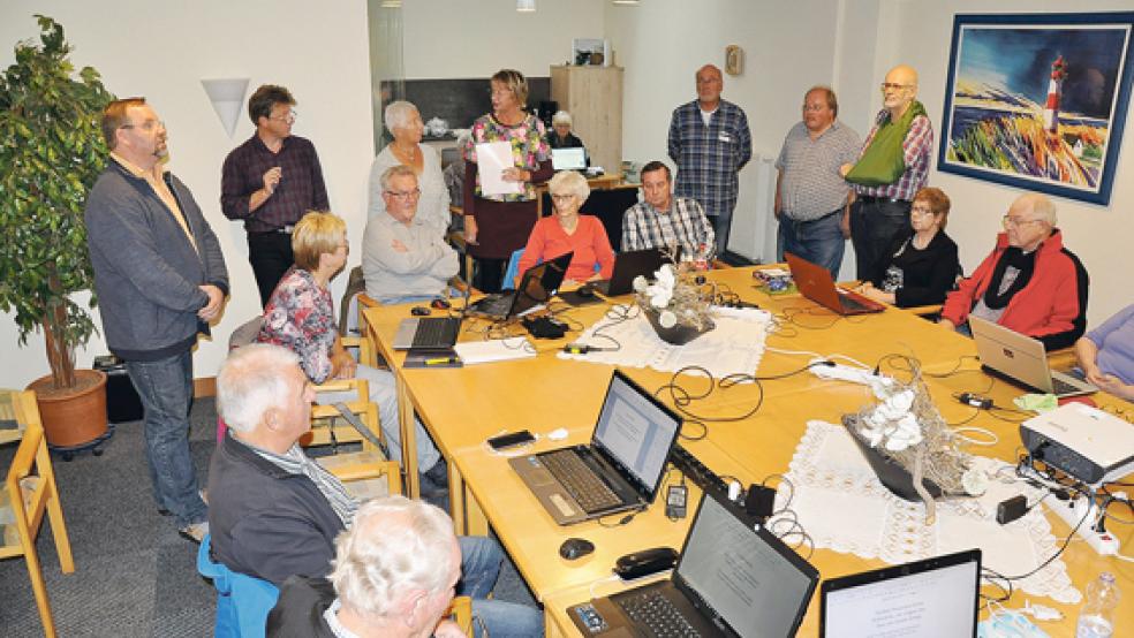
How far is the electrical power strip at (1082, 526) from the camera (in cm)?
238.3
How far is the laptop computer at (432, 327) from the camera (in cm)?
389.5
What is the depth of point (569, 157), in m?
8.430
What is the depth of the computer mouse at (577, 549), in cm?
229.5
